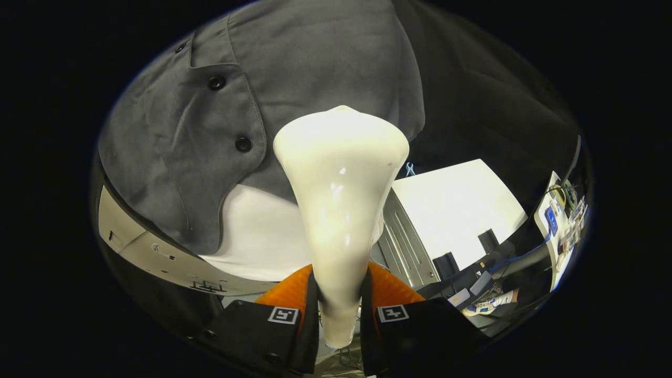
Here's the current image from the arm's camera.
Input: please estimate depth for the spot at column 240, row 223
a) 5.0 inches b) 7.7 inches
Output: b) 7.7 inches
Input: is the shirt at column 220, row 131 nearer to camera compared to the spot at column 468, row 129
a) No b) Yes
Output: b) Yes
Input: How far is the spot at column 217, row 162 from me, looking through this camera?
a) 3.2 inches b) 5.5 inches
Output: b) 5.5 inches
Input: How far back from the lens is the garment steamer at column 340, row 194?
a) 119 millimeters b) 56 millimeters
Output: a) 119 millimeters
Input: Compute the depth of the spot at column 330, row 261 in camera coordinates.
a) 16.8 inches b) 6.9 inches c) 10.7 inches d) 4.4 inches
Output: d) 4.4 inches
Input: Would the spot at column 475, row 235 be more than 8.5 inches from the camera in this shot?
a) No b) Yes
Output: b) Yes
